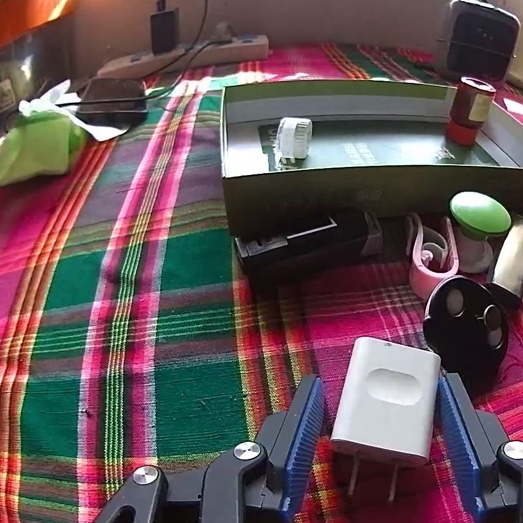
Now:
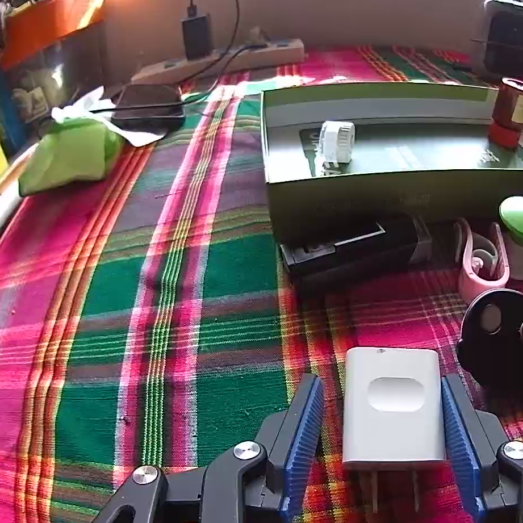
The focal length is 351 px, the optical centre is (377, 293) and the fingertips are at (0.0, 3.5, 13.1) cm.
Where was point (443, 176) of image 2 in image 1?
[397, 171]
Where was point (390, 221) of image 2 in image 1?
[341, 215]
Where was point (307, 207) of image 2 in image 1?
[262, 202]
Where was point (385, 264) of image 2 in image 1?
[337, 256]
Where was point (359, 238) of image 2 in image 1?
[311, 231]
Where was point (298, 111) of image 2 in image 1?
[258, 107]
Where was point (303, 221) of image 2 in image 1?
[258, 215]
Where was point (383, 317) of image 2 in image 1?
[334, 308]
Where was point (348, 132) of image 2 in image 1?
[305, 128]
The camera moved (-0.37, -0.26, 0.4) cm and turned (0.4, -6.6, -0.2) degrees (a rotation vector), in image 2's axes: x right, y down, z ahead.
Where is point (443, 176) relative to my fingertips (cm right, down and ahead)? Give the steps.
Match in image 1: (397, 171)
Lens distortion: small
Corrected for the turn = (397, 171) rotated by (-0.4, 6.6, 0.2) degrees = (438, 172)
Disparity in x = 438 - 443 = -5 px, too small to triangulate
Estimated depth ≈ 16.6 cm
Right of the camera ≈ 3.3 cm
Down from the camera ≈ -5.8 cm
From the fingertips = (right, down, depth) - fingertips = (3.3, -5.8, 16.6) - (0.0, 3.5, 13.1) = (3.3, -9.3, 3.5) cm
Between the fingers? no
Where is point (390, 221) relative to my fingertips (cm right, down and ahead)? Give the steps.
Match in image 1: (341, 215)
Lens distortion: small
Corrected for the turn = (341, 215) rotated by (-0.4, 6.6, 0.2) degrees = (382, 218)
Disparity in x = 382 - 390 = -8 px, too small to triangulate
Estimated depth ≈ 15.8 cm
Right of the camera = (x - centre x) * depth / focal length = (390 - 377) * 15.8 / 351 = 0.6 cm
Down from the camera = (y - centre y) * depth / focal length = (221 - 293) * 15.8 / 351 = -3.2 cm
From the fingertips = (right, down, depth) - fingertips = (0.6, -3.2, 15.8) - (0.0, 3.5, 13.1) = (0.6, -6.7, 2.7) cm
Between the fingers? no
